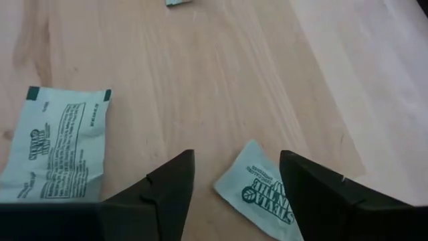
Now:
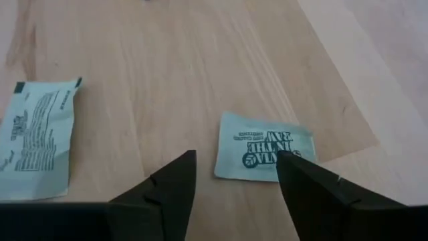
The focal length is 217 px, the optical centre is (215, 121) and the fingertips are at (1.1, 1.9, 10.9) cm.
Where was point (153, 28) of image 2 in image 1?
[178, 40]
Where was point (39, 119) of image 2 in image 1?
[67, 136]
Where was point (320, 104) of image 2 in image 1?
[324, 134]
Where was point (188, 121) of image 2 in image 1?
[215, 145]
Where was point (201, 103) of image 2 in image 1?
[227, 126]
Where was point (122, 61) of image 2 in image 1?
[149, 73]
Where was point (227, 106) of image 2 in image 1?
[250, 131]
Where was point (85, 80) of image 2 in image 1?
[112, 93]
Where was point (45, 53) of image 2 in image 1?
[62, 54]
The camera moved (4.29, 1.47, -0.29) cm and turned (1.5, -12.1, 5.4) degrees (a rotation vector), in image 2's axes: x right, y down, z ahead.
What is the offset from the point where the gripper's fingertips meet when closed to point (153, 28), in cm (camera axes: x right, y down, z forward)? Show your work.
In image 1: (178, 40)
Lens distortion: small
With the camera's turn undone = (178, 40) rotated by (-1.5, 12.1, -5.4) degrees = (217, 49)
Shift in x = 217 − 153 = 64 px
Pixels from centre = 217 − 215 = 2 px
Depth = (focal length × move right − pixels from centre × move ahead) ÷ shift = (217 × 4.29 − 2 × (-0.29)) ÷ 64 = (930.93 − (-0.58)) ÷ 64 = 931.51 ÷ 64 = 14.6 cm
Right of the camera = (x − centre x) × depth ÷ focal length = (153 − 215) × 14.6 ÷ 217 = -4.2 cm
Down from the camera = (y − centre y) × depth ÷ focal length = (28 − 121) × 14.6 ÷ 217 = -6.3 cm
From the fingertips = (right, down, depth) − fingertips = (-4.2, -6.3, 14.6) − (1.1, 1.9, 10.9) = (-5.3, -8.2, 3.7) cm
Between the fingers? no
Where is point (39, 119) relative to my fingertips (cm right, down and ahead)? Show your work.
In image 1: (67, 136)
Lens distortion: small
With the camera's turn undone = (67, 136) rotated by (-1.5, 12.1, -5.4) degrees = (128, 150)
Shift in x = 128 − 39 = 89 px
Pixels from centre = 128 − 215 = -87 px
Depth = (focal length × move right − pixels from centre × move ahead) ÷ shift = (217 × 4.29 − (-87) × (-0.29)) ÷ 89 = (930.93 − 25.23) ÷ 89 = 905.7 ÷ 89 = 10.2 cm
Right of the camera = (x − centre x) × depth ÷ focal length = (39 − 215) × 10.2 ÷ 217 = -8.3 cm
Down from the camera = (y − centre y) × depth ÷ focal length = (119 − 121) × 10.2 ÷ 217 = -0.1 cm
From the fingertips = (right, down, depth) − fingertips = (-8.3, -0.1, 10.2) − (1.1, 1.9, 10.9) = (-9.4, -2.0, -0.7) cm
Between the fingers? no
